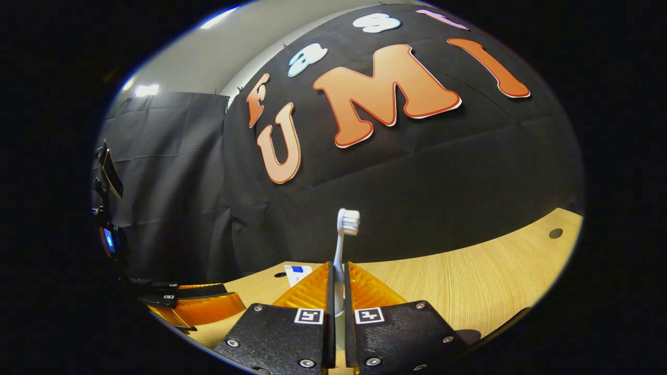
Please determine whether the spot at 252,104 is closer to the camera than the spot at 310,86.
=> No
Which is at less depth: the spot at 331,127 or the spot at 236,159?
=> The spot at 331,127, it seems.
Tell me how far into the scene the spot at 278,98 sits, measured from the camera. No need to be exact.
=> 58 cm from the camera.
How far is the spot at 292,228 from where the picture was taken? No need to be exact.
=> The spot at 292,228 sits about 63 cm away.
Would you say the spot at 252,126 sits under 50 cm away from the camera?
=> No
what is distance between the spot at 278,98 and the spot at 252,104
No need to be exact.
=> It comes to 26 cm.
